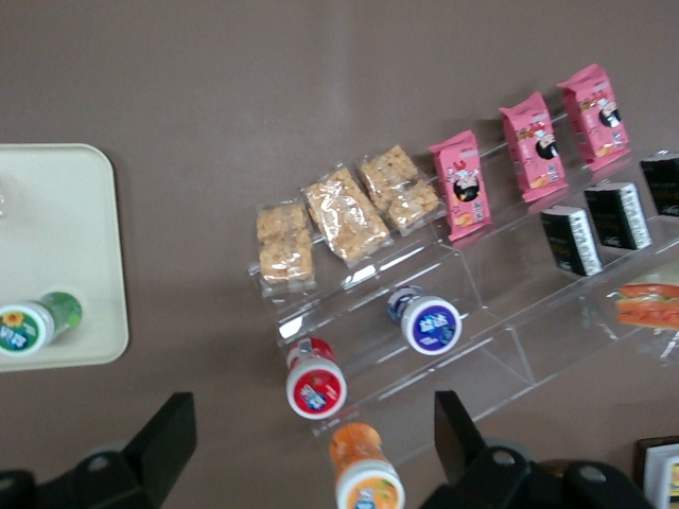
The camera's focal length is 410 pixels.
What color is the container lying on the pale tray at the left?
Green
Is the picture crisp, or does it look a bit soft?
It looks a bit soft, with fine print on the packages hard to read.
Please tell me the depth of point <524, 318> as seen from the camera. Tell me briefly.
59.1 cm, roughly.
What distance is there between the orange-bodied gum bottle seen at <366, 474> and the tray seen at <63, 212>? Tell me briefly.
Approximately 45.3 cm.
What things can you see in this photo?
There are small round-lidded bottles, clear-wrapped snacks, pink packets, black boxes, a wrapped sandwich, a clear rack, a pale tray and black gripper parts.
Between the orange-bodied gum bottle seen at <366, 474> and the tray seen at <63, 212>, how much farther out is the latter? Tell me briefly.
Looks like 16.0 cm.
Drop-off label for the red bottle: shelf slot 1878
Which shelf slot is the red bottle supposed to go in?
Shelf slot 1878
